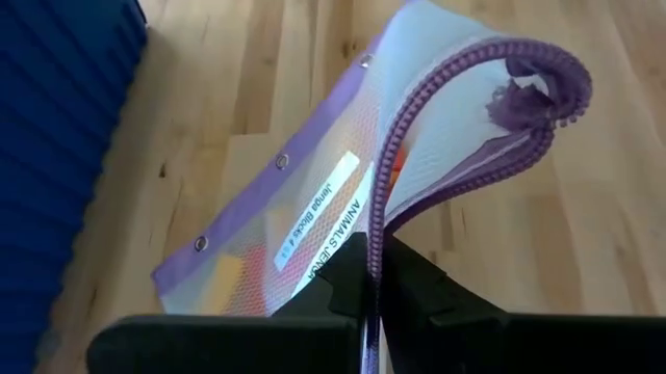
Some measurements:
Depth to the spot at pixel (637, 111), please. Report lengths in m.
0.30
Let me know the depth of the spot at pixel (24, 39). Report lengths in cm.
26
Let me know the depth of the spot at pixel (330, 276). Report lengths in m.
0.07
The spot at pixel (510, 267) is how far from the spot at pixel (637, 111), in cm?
19
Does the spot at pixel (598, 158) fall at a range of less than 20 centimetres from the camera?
no
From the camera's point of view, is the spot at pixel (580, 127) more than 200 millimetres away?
yes
